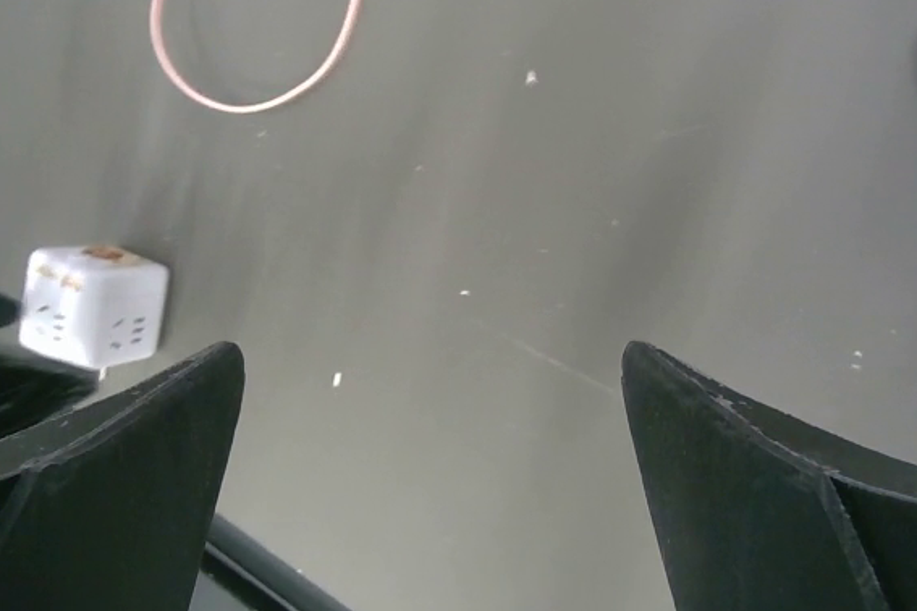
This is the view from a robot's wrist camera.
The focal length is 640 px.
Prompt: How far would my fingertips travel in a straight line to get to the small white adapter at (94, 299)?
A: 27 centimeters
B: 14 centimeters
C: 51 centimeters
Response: A

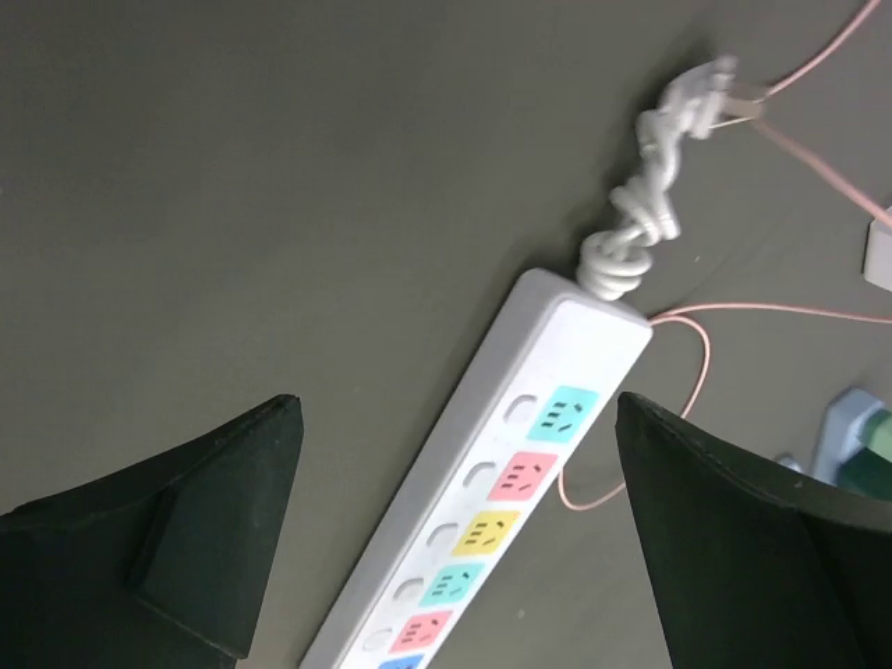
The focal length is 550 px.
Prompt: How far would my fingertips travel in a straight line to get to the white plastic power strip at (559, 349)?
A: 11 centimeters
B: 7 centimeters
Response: A

